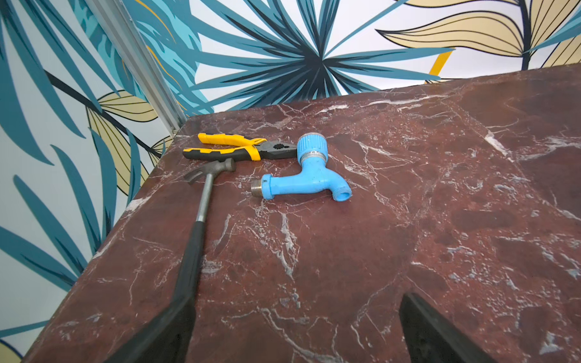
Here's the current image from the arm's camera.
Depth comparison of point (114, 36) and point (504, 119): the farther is point (114, 36).
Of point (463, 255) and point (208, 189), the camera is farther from point (208, 189).
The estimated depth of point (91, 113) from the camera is 32.2 centimetres.
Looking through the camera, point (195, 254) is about 21.3 centimetres away.
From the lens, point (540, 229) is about 17.8 centimetres away.
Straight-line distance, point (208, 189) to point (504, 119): 38.9 centimetres.
